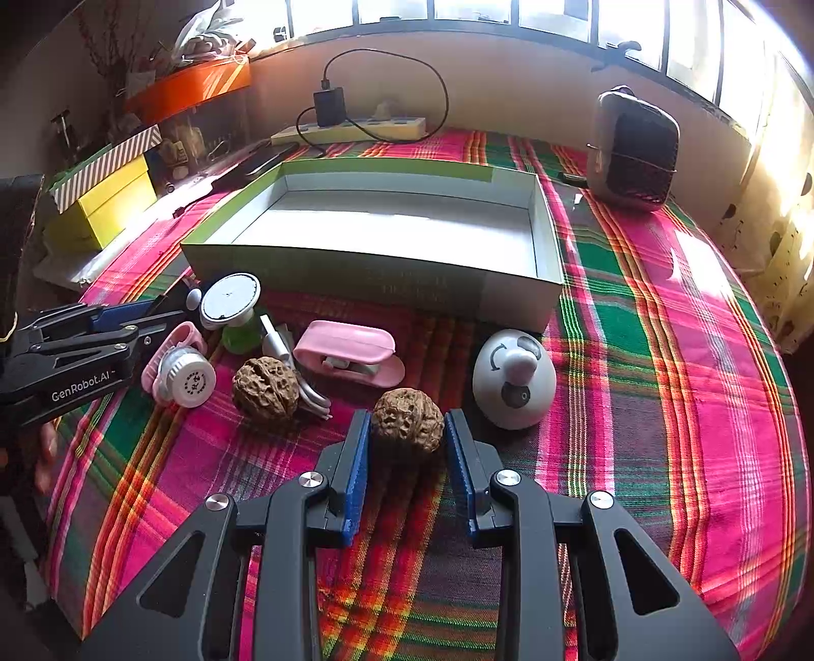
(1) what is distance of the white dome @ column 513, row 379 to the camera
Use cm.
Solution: Around 11.8 cm.
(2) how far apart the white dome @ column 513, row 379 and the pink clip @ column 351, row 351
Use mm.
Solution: That's roughly 67 mm.
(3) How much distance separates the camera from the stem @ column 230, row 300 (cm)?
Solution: Its depth is about 13.8 cm.
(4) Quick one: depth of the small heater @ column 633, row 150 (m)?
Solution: Depth: 0.215 m.
